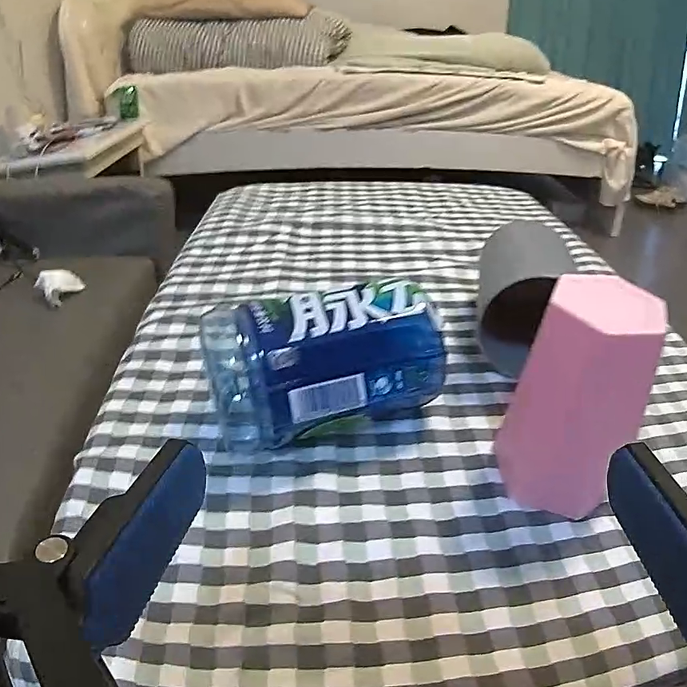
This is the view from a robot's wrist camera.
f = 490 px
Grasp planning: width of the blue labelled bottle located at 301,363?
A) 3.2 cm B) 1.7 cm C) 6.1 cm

C

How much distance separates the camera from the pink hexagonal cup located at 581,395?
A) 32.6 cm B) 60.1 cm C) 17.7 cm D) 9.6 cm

C

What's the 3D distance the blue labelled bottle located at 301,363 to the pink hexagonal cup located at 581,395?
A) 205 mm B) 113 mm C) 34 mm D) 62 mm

B

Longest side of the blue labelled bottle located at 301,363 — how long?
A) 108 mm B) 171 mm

A

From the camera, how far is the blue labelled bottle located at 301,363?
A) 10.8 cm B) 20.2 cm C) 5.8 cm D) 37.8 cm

B

